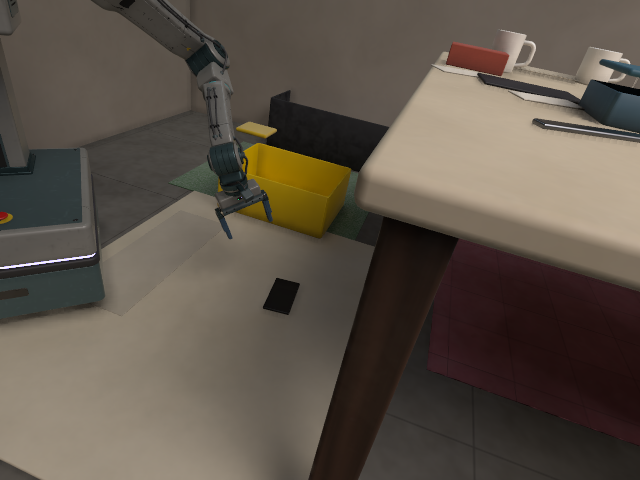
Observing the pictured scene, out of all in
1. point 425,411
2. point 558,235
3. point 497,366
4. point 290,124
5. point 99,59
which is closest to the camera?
point 558,235

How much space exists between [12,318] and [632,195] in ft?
4.019

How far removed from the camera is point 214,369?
0.939 meters

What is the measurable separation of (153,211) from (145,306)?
1.768ft

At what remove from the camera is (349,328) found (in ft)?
3.708

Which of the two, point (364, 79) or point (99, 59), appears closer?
point (99, 59)

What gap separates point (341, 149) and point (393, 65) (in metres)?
0.530

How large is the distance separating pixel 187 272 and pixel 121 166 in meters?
0.850

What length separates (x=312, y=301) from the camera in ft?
3.944

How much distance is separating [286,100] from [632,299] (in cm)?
195.0

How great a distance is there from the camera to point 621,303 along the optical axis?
1.486 m

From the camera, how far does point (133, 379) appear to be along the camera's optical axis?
882 millimetres

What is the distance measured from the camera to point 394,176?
0.960 feet

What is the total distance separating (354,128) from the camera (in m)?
2.074

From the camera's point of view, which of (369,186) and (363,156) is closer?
(369,186)

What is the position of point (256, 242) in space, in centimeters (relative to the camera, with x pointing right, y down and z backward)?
(-23.0, 0.9, -142.2)

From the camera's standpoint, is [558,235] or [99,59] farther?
[99,59]

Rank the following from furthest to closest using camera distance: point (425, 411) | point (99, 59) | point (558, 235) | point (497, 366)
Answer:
point (99, 59) > point (497, 366) > point (425, 411) > point (558, 235)

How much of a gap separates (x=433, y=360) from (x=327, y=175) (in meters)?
0.951

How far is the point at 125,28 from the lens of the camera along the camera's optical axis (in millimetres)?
1920

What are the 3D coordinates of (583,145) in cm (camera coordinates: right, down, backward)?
(31.6, -11.3, -47.1)

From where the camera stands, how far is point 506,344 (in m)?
1.187

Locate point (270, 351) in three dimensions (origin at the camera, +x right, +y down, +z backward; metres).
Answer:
(-0.128, 0.287, -1.013)
